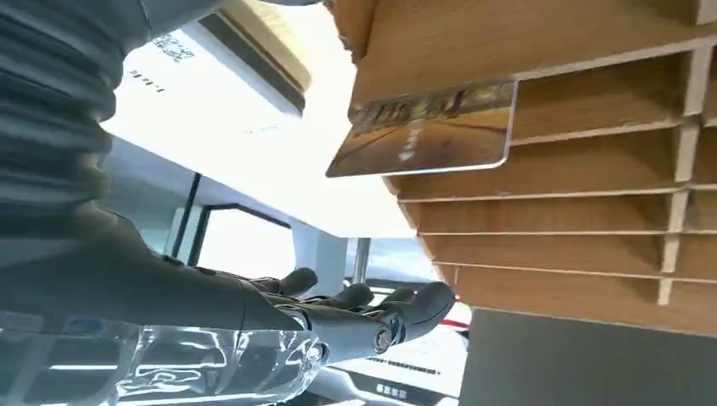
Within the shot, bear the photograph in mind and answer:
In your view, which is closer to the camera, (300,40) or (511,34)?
(511,34)

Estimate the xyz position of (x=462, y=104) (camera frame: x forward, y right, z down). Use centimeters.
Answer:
(11.0, 3.1, -3.1)

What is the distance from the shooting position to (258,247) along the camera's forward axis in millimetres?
3731

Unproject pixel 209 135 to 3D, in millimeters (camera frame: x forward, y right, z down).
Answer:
(372, -154, -72)

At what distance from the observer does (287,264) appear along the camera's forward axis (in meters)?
3.905

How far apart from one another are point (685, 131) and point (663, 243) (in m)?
0.057

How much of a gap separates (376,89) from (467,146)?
0.050 m

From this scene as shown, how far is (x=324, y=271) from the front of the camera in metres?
1.502

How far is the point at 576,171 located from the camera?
133 mm

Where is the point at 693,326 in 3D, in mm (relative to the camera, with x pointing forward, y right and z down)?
(157, 145, 52)

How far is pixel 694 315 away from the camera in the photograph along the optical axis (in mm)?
158

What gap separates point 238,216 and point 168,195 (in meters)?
0.685

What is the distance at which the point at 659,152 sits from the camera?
4.78 inches

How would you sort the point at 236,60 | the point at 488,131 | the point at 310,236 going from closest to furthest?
the point at 488,131 → the point at 236,60 → the point at 310,236

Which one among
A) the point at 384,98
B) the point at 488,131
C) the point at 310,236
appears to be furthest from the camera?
the point at 310,236

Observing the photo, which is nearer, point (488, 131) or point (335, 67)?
point (488, 131)

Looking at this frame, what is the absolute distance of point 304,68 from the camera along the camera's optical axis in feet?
0.820

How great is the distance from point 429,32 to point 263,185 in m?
0.411

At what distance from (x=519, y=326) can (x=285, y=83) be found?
25.3 cm

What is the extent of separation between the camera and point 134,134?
39.1 cm

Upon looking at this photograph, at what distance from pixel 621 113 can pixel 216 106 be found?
0.238 meters

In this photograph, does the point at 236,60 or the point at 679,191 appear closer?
the point at 679,191

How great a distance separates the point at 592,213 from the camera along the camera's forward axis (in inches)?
5.77
